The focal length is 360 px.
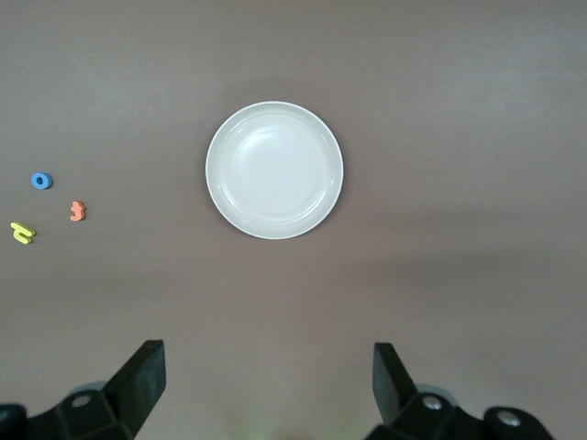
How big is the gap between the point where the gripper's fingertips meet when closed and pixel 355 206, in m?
0.41

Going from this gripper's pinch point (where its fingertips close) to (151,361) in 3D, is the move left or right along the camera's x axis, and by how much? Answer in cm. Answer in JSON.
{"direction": "left", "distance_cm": 4.4}

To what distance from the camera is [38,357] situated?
0.61 metres

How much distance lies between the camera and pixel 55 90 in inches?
20.04

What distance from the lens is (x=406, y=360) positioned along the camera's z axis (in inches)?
23.87

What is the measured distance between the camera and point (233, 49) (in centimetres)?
49.7

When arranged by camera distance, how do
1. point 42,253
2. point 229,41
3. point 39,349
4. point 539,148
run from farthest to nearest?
point 39,349, point 42,253, point 539,148, point 229,41

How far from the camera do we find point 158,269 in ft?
1.88

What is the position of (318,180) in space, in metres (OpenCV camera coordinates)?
(0.034, -0.062, 0.532)

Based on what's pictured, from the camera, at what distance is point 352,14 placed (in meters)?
0.49

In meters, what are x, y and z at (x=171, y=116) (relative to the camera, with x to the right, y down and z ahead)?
(-0.182, -0.153, 0.518)

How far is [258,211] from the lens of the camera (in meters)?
0.54

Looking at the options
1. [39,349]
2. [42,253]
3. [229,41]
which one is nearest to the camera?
[229,41]

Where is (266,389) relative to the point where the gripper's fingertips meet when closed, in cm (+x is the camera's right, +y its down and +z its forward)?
(-4.1, 23.6, 45.8)

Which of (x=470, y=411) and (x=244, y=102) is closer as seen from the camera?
(x=244, y=102)

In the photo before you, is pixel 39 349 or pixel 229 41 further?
pixel 39 349

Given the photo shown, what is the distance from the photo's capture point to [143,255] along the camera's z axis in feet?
1.86

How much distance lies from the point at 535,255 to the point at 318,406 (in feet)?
1.46

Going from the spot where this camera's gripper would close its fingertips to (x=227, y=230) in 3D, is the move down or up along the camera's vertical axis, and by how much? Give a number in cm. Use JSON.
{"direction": "up", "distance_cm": 4.5}

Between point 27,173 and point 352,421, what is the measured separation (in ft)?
2.23

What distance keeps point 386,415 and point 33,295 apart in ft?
2.15

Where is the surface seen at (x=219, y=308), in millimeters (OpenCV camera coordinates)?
(-126, 144, 587)

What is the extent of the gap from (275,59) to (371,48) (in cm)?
13.7

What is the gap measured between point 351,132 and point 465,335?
38.9cm

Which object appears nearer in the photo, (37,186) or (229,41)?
(229,41)

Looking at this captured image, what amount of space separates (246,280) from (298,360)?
0.17 metres

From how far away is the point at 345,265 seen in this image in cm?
56.9
